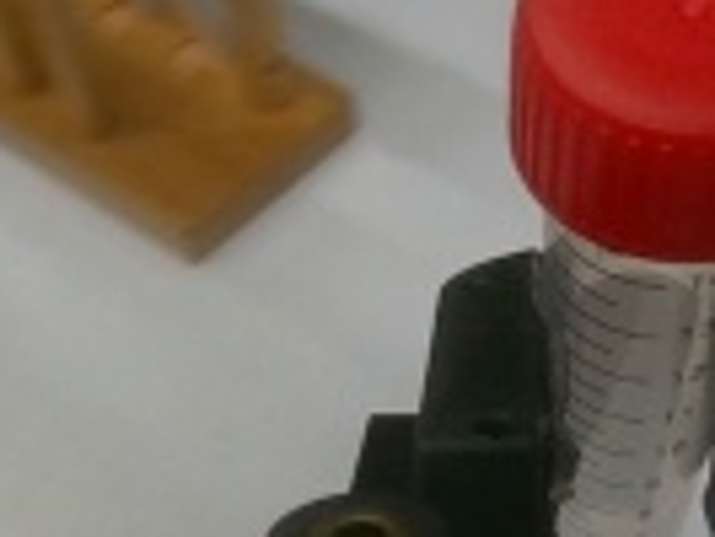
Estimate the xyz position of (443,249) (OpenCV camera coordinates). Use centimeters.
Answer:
(2.4, -0.5, 31.6)

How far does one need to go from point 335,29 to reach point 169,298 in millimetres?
117

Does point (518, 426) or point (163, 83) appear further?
point (163, 83)

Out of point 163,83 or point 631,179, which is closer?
point 631,179

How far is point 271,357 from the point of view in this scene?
29.6 cm

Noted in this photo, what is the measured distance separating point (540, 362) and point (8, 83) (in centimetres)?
28.6

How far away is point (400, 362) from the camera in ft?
0.958

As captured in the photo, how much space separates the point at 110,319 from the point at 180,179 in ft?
0.134

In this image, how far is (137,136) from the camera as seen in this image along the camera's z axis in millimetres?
329

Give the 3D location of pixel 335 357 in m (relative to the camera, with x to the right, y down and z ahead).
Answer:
(-0.004, 0.022, 0.295)

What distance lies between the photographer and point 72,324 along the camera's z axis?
307 millimetres

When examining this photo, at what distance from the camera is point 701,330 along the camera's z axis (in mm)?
75

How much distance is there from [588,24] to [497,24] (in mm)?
327

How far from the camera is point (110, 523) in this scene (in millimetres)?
268

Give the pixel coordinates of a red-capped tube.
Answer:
(669,244)

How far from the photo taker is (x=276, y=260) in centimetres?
31.8

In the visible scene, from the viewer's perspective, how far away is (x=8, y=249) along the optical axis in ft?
1.068
